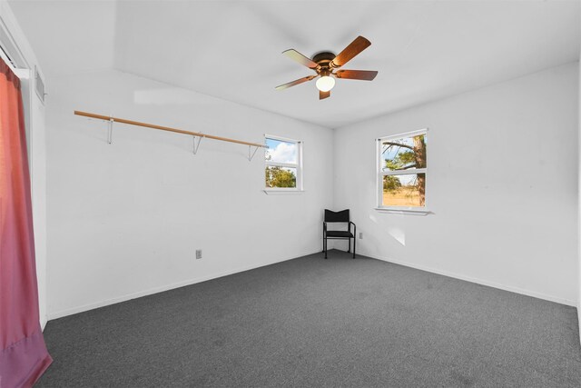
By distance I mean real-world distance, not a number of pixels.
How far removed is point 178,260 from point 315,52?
274 centimetres

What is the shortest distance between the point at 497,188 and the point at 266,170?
3076 millimetres

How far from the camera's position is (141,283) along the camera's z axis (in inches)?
111

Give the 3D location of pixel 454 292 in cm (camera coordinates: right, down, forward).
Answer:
(188, 113, 291)

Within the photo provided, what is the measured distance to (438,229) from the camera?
11.7ft

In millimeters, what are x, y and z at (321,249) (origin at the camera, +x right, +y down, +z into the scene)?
(606, 1071, 4906)

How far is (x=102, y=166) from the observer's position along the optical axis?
2.58m

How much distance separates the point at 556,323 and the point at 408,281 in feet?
4.35

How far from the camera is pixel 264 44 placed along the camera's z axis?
2.22 m

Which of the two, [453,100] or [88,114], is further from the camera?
[453,100]

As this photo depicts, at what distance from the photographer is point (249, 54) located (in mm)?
2373

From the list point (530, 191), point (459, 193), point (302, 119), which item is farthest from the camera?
point (302, 119)

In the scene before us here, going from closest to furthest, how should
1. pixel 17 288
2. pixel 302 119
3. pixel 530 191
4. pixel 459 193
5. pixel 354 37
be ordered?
pixel 17 288 → pixel 354 37 → pixel 530 191 → pixel 459 193 → pixel 302 119

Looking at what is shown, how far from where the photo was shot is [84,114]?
2.34 meters

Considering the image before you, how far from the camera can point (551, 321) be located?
2.26 meters

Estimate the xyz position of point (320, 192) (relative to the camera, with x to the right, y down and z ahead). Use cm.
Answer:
(56, -3, 485)

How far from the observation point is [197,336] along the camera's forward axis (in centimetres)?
204

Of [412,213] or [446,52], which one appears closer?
[446,52]

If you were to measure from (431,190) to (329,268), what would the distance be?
74.0 inches

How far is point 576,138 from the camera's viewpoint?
8.27ft

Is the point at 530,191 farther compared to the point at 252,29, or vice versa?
the point at 530,191

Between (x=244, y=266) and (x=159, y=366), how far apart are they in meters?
2.04

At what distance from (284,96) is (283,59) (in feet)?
3.11
